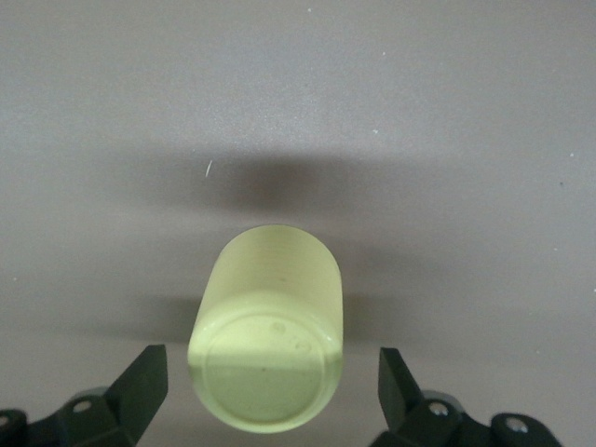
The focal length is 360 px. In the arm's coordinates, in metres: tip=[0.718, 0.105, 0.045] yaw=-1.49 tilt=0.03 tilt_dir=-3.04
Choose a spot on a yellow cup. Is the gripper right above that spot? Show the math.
Yellow cup: pixel (265, 358)
Where the gripper would land: (276, 356)
Offset right in the image ≈ -0.001 m
Offset up in the image ≈ 0.019 m
Image right, in the arm's axes = (cos(yaw), sin(yaw)) = (cos(-1.49), sin(-1.49)) = (0.081, -0.997)
Image up, in the arm's axes = (-sin(yaw), cos(yaw)) = (0.997, 0.081)
Move = offset right × image right + offset up × image up = -0.001 × (0.081, -0.997) + 0.019 × (0.997, 0.081) = (0.019, 0.003) m
New position = tip + move = (0.718, 0.105) + (0.019, 0.003) = (0.737, 0.108) m
Distance to move = √(0.019² + 0.003²) = 0.019 m
Lined up (within 0.02 m)? 0.019 < 0.02, so yes
